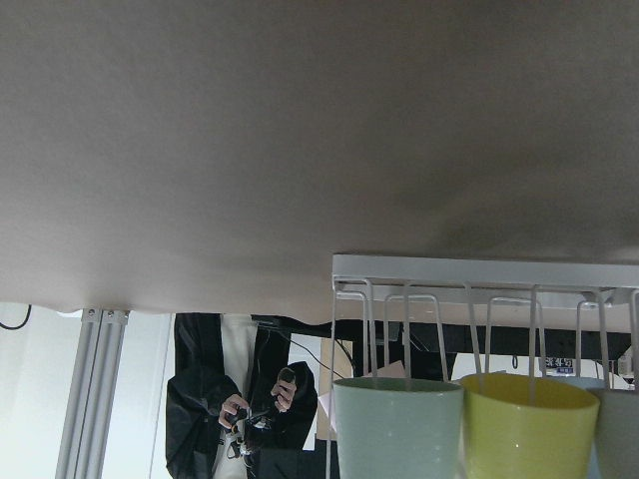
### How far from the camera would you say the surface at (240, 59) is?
10.7 centimeters

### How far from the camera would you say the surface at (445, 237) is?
24.7 centimeters

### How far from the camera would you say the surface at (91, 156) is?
16.6 centimeters

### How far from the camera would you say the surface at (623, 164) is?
15.0 centimeters

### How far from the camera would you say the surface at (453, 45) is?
9.8 centimeters

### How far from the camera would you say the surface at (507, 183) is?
17.1 centimeters

